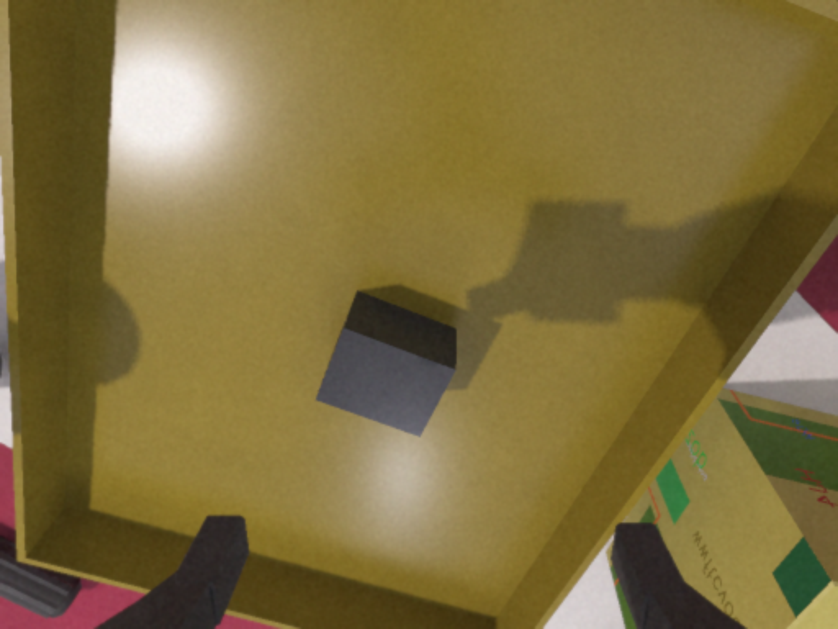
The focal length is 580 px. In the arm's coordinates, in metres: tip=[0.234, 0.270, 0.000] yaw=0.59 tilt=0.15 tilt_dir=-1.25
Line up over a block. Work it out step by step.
Block: at (390, 364)
Spot straight below the gripper: (439, 367)
Offset right in the image ≈ -0.017 m
Offset up in the image ≈ 0.000 m
Image right, in the arm's axes = (cos(yaw), sin(yaw)) = (cos(0.59), sin(0.59)) = (0.831, 0.556)
Image up, in the arm's axes = (-sin(yaw), cos(yaw)) = (-0.556, 0.831)
Move = offset right × image right + offset up × image up = -0.017 × (0.831, 0.556) + 0.000 × (-0.556, 0.831) = (-0.014, -0.009) m
New position = tip + move = (0.234, 0.270) + (-0.014, -0.009) = (0.220, 0.261) m
Length of the move = √((-0.014)² + (-0.009)²) = 0.017 m
Lined up to begin with (within 0.02 m)? 0.017 < 0.02, so yes
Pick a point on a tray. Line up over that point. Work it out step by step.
Tray: at (418, 190)
Spot straight below the gripper: (439, 367)
Offset right in the image ≈ -0.008 m
Offset up in the image ≈ 0.052 m
Image right, in the arm's axes = (cos(yaw), sin(yaw)) = (cos(0.59), sin(0.59)) = (0.831, 0.556)
Image up, in the arm's axes = (-sin(yaw), cos(yaw)) = (-0.556, 0.831)
Move = offset right × image right + offset up × image up = -0.008 × (0.831, 0.556) + 0.052 × (-0.556, 0.831) = (-0.036, 0.039) m
New position = tip + move = (0.234, 0.270) + (-0.036, 0.039) = (0.198, 0.309) m
Length of the move = √((-0.036)² + 0.039²) = 0.053 m
Lined up to begin with (within 0.02 m)? 0.053 ≥ 0.02, so no
